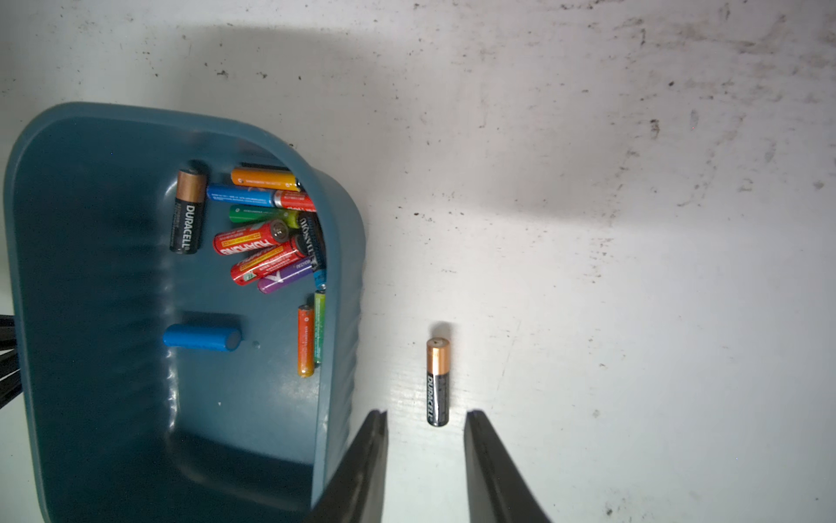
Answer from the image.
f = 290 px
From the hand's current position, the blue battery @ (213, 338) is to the left.
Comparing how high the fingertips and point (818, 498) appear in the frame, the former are higher.
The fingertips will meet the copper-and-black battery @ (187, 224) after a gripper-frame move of 144 mm left, 26 mm up and 107 mm forward.
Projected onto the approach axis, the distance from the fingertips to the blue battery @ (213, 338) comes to 82 mm.
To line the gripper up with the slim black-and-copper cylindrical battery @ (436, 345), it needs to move 10 mm right.
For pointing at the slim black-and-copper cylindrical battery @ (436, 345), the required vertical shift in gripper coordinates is down.
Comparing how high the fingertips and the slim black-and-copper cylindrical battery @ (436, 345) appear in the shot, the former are lower.
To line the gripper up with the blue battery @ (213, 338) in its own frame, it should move 131 mm left and 37 mm down.
